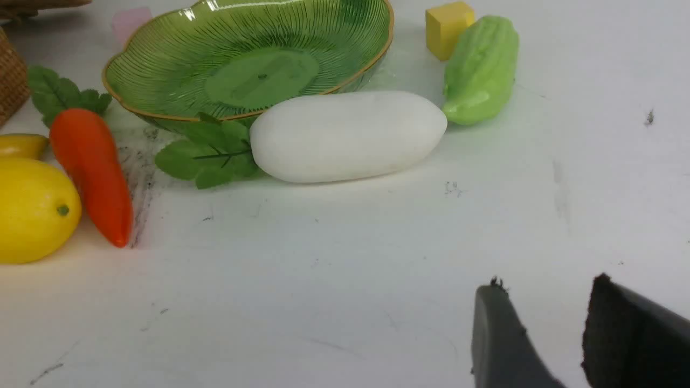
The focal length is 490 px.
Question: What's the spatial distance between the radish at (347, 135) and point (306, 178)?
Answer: 41 millimetres.

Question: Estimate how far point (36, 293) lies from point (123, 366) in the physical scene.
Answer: 89 millimetres.

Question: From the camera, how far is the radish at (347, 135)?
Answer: 304 millimetres.

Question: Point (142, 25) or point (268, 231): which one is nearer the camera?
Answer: Point (268, 231).

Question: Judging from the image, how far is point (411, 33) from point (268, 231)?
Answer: 275 millimetres.

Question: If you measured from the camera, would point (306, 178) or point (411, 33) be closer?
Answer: Point (306, 178).

